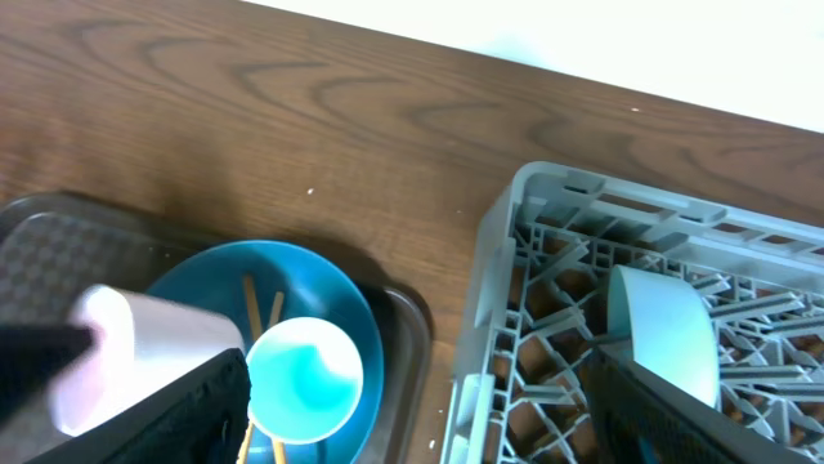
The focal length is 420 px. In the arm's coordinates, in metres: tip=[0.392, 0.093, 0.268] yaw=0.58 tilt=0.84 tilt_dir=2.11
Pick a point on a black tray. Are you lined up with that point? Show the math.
Black tray: at (79, 244)
Going straight down, the gripper lands at: (394, 402)
Gap right in the picture ≈ -0.290 m
Gap up in the picture ≈ 0.130 m
Picture right, in the arm's axes = (cos(yaw), sin(yaw)) = (cos(0.58), sin(0.58)) = (0.836, 0.548)
Picture up, in the arm's axes = (-sin(yaw), cos(yaw)) = (-0.548, 0.836)
Move = gap right × picture right + gap up × picture up = -0.290 × (0.836, 0.548) + 0.130 × (-0.548, 0.836) = (-0.314, -0.050) m
Goal = tip + move = (0.392, 0.093) + (-0.314, -0.050) = (0.078, 0.043) m
Distance to move = √((-0.314)² + (-0.050)²) = 0.318 m
Lined up (within 0.02 m)? 0.318 ≥ 0.02, so no
